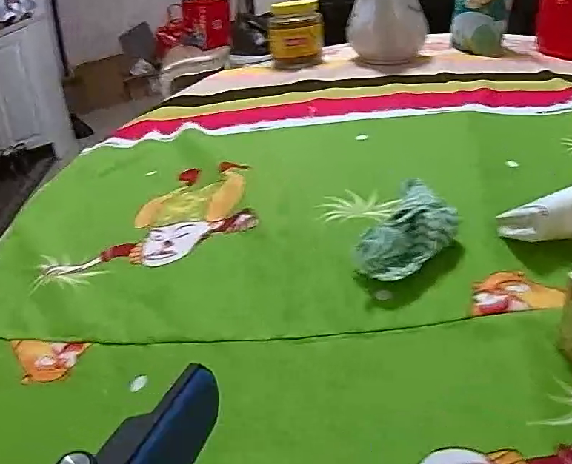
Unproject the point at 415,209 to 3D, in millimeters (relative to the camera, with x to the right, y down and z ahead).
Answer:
(77, -13, 264)

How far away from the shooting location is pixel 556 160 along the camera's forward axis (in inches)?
14.11

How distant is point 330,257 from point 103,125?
3.45m

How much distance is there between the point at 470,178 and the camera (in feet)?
1.15

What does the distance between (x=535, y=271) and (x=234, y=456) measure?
0.20 meters

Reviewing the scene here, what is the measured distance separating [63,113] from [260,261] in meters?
3.25

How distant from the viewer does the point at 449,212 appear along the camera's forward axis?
0.871 feet

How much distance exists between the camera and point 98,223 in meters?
0.38

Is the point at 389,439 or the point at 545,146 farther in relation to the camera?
the point at 545,146

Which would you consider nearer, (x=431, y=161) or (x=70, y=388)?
(x=70, y=388)

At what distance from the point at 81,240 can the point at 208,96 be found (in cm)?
34.6

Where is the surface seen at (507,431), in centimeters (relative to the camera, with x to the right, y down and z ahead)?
(9.1, 8.8, 16.7)

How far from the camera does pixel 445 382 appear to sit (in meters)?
0.20

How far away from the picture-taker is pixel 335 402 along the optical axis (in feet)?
0.66

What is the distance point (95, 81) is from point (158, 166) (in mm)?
3756

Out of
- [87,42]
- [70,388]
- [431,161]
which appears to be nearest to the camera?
[70,388]

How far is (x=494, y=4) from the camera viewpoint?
64.6 centimetres

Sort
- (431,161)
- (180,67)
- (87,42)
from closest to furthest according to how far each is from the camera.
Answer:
(431,161), (180,67), (87,42)

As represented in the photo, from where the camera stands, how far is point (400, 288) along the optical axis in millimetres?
255

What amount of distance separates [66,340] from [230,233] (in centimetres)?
14.1

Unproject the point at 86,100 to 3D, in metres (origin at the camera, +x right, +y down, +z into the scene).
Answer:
(-1.829, -1.129, 3.673)

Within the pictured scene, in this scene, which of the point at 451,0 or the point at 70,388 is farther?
the point at 451,0

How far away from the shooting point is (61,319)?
11.06 inches
